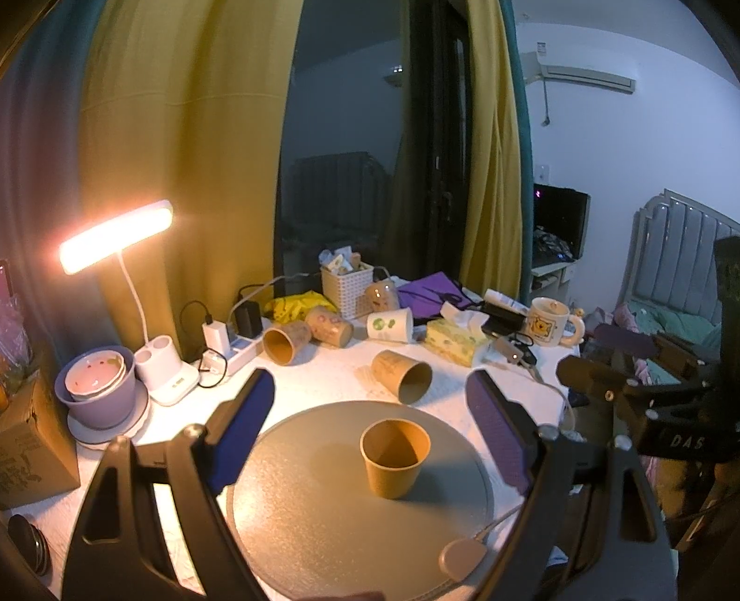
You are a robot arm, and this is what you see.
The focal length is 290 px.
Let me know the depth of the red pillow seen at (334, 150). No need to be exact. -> I don't see any red pillow in this image.
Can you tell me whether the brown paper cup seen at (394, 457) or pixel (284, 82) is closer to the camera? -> the brown paper cup seen at (394, 457)
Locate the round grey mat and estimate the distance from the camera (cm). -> (322, 533), 22 centimetres
